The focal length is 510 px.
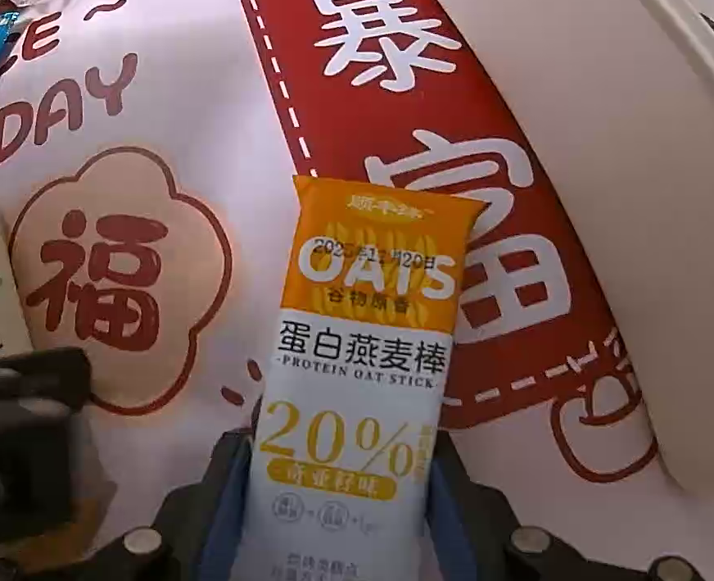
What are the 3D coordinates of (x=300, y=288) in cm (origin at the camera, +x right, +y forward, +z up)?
(-1.3, 11.8, 0.1)

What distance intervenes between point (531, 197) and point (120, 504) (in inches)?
6.07

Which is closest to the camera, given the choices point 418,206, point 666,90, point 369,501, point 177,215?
point 666,90

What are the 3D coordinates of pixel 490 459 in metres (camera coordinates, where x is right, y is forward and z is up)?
(0.036, 0.126, -0.045)

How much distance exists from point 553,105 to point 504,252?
47 mm

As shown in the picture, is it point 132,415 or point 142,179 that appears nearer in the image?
point 132,415

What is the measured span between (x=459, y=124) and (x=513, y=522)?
0.12 meters

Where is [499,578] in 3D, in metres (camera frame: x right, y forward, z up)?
(0.023, 0.069, -0.046)

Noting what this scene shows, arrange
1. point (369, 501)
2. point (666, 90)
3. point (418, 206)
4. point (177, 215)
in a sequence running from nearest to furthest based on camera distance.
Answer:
point (666, 90)
point (369, 501)
point (418, 206)
point (177, 215)

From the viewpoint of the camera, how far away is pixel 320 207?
0.12 metres

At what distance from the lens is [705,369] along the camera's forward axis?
0.310 ft

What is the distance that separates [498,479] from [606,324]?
0.06m

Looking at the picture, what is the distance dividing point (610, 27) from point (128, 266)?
14.5 cm

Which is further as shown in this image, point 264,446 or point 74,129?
point 74,129

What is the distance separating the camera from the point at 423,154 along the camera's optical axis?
0.510 feet

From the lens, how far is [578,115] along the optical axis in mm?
120

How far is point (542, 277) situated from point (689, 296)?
0.169 feet

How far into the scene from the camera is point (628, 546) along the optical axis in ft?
0.39

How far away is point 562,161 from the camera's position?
0.14 meters

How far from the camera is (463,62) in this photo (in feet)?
0.56

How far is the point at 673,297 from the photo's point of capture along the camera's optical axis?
0.10 metres

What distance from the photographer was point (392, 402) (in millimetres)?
110

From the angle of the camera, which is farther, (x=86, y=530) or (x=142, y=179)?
(x=142, y=179)
